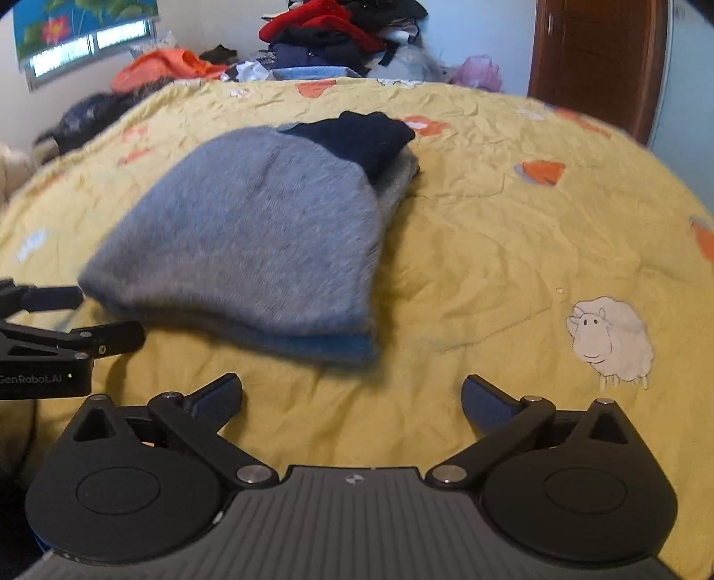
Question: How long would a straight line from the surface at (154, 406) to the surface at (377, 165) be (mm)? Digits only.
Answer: 203

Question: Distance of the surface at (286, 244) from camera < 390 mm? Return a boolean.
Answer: True

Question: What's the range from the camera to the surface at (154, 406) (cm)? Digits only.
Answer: 7.3

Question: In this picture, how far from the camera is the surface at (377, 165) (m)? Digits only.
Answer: 0.220

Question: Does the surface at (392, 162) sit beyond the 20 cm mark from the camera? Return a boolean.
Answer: True

